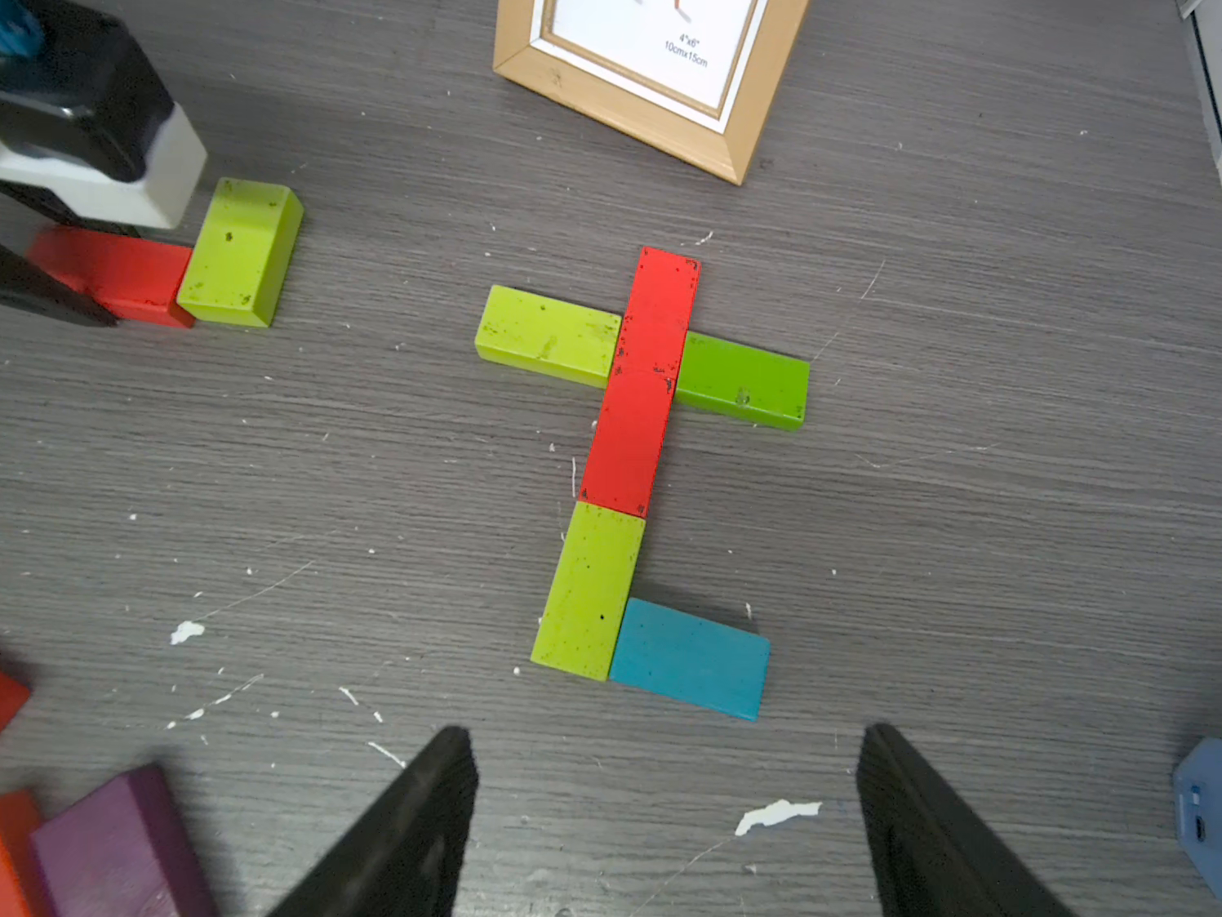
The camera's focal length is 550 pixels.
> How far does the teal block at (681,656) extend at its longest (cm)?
5.8
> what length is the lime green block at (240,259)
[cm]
6.2
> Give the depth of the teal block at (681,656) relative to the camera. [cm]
20.7
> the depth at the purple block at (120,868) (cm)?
17.1
